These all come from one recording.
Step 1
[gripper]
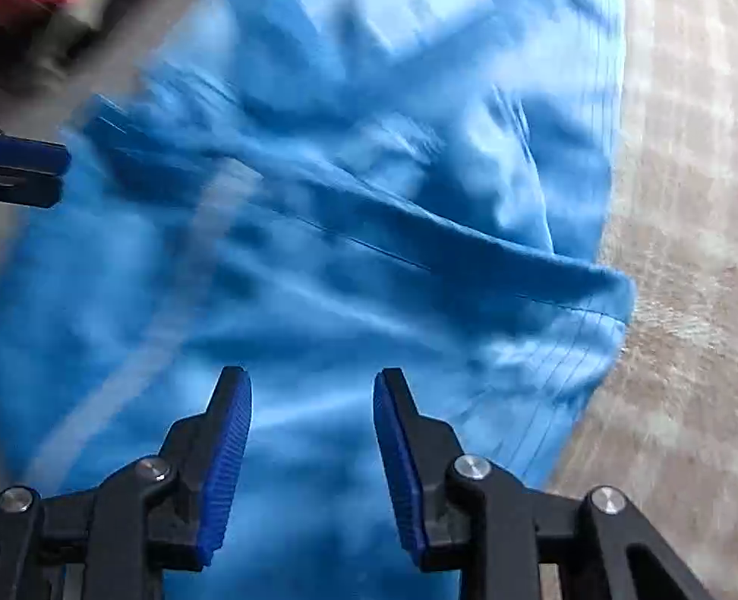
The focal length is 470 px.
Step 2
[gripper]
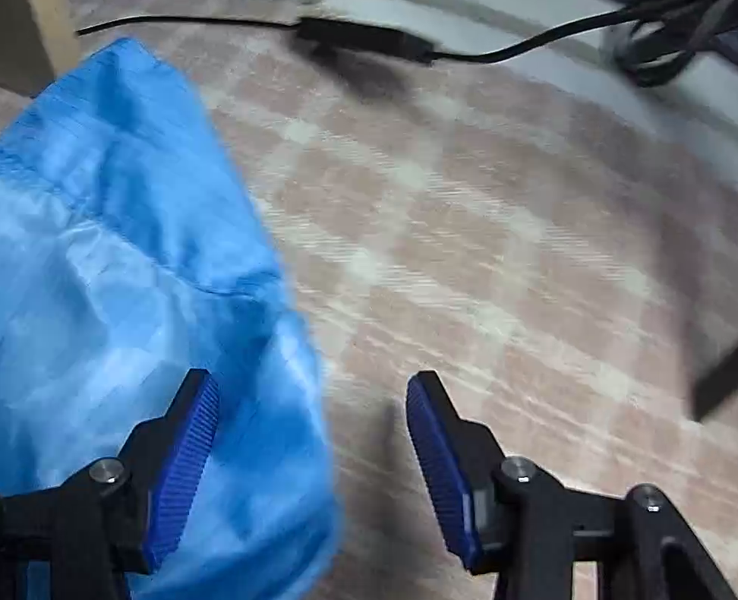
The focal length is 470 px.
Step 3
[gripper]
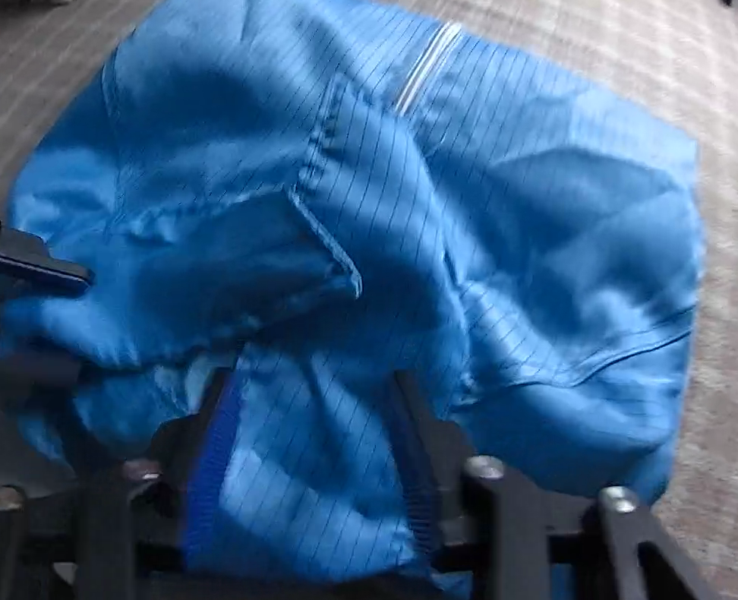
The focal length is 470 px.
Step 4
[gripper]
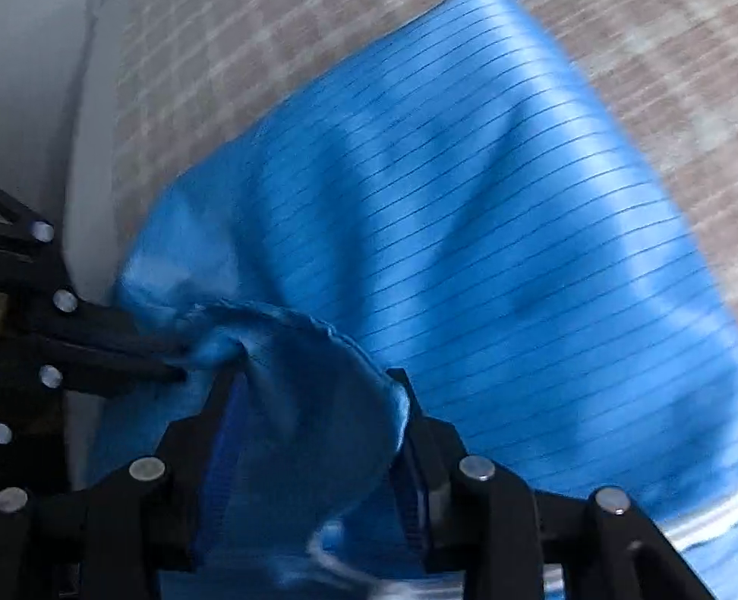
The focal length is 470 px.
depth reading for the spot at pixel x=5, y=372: 12.6 cm.
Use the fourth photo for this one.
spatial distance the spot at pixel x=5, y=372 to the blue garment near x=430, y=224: 15.5 cm.
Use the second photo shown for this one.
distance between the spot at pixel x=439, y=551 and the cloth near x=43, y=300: 14.3 cm.
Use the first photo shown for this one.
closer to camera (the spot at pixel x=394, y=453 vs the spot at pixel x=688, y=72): The spot at pixel x=394, y=453.
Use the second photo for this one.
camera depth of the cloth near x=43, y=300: 12.0 cm.
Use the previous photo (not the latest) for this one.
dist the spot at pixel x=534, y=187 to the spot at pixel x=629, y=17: 24.9 cm.
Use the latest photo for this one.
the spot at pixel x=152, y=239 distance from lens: 18.6 cm.
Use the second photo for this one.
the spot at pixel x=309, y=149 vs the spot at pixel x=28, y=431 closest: The spot at pixel x=28, y=431.
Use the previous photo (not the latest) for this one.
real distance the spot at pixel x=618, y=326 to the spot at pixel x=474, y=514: 10.4 cm.
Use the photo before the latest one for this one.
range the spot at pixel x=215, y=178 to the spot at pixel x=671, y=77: 30.5 cm.
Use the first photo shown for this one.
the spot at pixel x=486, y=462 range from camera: 8.2 cm.
